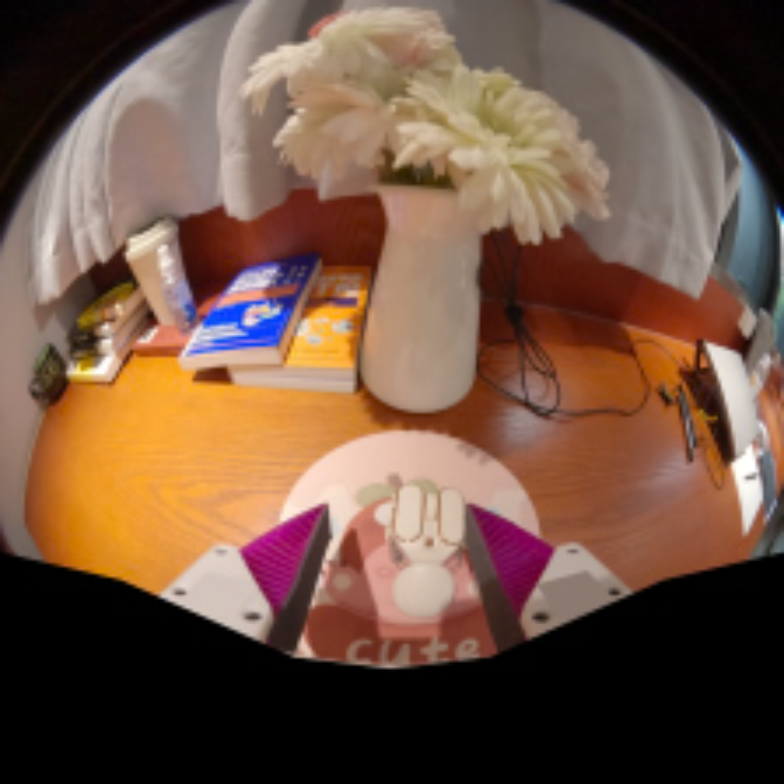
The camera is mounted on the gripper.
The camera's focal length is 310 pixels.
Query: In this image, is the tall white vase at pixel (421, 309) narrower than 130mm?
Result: yep
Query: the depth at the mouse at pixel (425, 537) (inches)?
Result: About 8.0in.
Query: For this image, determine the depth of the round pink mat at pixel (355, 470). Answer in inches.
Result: Roughly 10.7in from the viewpoint.
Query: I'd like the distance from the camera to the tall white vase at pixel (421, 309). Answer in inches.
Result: That's 9.5in.
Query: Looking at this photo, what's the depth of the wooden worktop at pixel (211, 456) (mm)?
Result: 273mm from the camera.
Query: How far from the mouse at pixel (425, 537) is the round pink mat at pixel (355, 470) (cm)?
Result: They're about 9.5cm apart.
